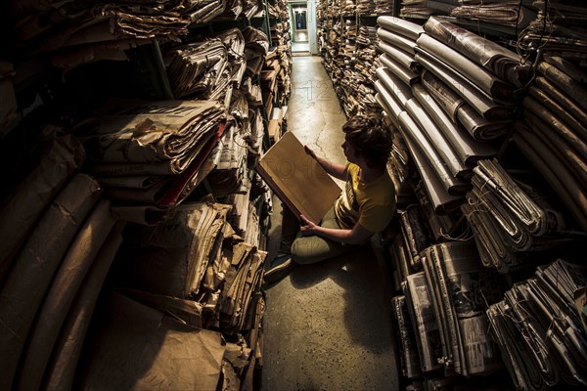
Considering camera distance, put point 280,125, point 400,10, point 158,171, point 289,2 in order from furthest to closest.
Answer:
point 289,2, point 280,125, point 400,10, point 158,171

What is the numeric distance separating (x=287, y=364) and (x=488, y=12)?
8.23 feet

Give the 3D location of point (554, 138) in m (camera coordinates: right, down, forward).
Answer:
(0.98, -0.22, 1.00)

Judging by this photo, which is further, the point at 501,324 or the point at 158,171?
the point at 501,324

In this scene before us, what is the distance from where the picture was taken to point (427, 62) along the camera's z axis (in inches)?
68.4

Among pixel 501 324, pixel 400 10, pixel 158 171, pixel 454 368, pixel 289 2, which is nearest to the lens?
pixel 158 171

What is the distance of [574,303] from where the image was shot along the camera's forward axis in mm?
829

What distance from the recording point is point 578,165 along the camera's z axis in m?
0.88

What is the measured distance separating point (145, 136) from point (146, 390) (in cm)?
84

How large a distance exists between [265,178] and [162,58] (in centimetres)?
116

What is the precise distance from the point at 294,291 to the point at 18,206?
6.98ft

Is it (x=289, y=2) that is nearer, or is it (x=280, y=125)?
(x=280, y=125)

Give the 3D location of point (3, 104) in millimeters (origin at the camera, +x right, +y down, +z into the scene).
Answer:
(-626, -197, 569)

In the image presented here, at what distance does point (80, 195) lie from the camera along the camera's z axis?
2.47ft

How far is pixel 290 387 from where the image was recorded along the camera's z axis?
74.0 inches

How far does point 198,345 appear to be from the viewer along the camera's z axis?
3.31 ft

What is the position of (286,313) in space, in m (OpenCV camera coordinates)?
(-0.06, 1.04, 2.32)

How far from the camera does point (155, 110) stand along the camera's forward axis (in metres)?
1.12

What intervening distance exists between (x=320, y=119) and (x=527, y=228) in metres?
5.32

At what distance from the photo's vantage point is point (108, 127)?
0.93 meters

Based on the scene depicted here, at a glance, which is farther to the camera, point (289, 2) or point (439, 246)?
point (289, 2)

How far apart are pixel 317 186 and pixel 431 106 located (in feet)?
3.71

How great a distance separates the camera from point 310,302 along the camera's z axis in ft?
7.79
